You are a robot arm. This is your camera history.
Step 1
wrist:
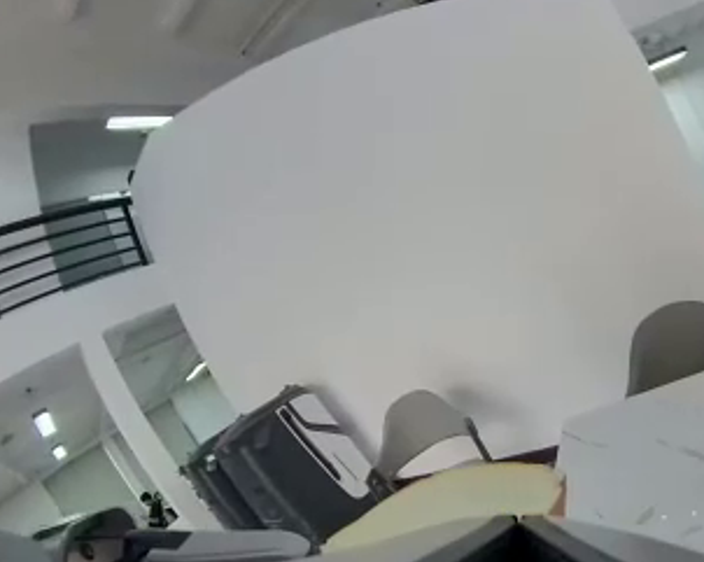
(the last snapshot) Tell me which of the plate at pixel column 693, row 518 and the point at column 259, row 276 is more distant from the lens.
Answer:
The point at column 259, row 276
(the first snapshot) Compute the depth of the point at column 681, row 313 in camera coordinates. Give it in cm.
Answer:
67 centimeters
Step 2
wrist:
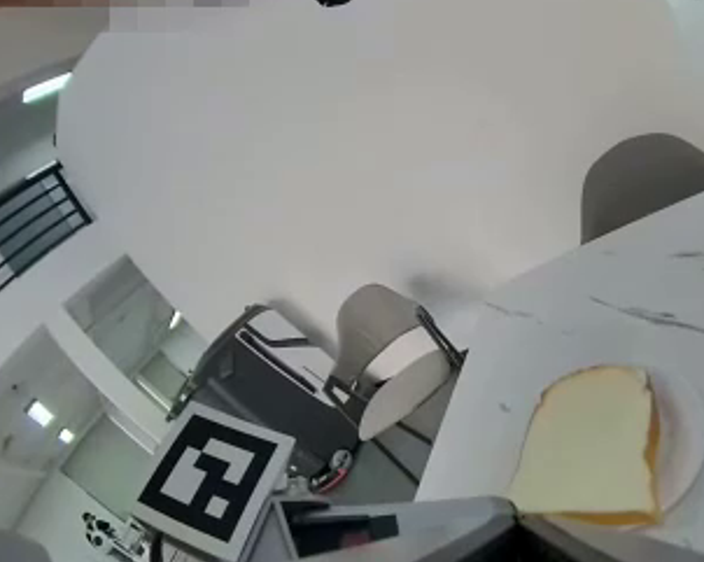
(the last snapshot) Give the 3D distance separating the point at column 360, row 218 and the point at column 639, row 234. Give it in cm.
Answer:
154 centimeters
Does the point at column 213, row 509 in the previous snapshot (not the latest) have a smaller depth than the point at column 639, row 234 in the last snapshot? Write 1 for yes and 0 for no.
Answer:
0
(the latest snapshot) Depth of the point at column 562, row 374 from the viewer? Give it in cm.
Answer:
30 centimeters
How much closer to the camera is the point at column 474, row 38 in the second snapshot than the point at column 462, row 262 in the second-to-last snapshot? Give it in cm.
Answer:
52 centimeters
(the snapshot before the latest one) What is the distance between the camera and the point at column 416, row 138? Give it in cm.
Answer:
173 centimeters
